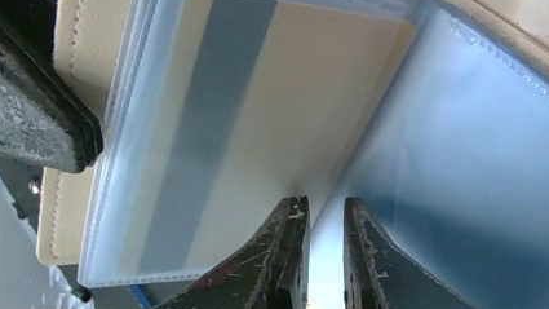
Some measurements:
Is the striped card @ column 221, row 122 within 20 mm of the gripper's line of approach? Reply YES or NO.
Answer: NO
